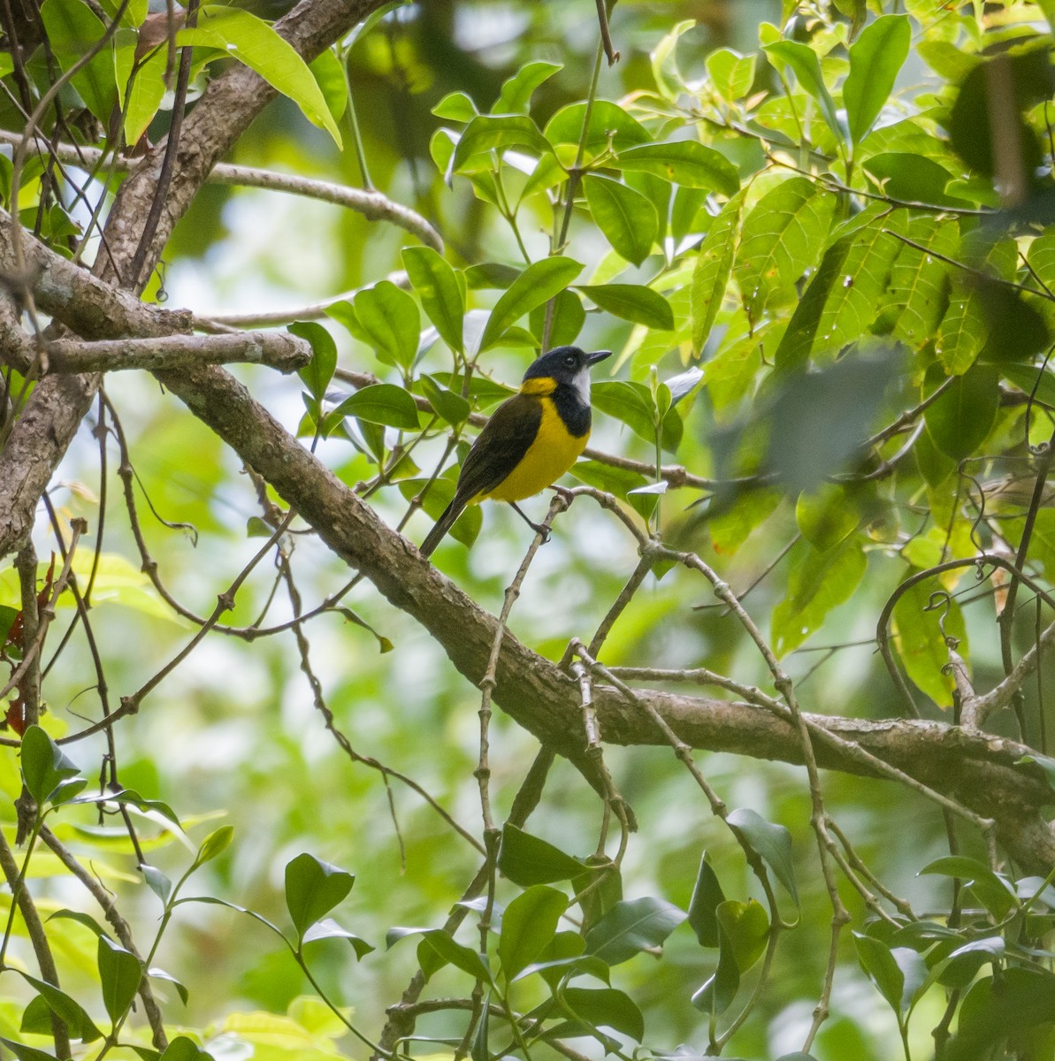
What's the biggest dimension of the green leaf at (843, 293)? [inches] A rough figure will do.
About 4 inches
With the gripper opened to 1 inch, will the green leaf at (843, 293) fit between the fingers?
Nope
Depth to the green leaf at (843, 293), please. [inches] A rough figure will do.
About 37 inches
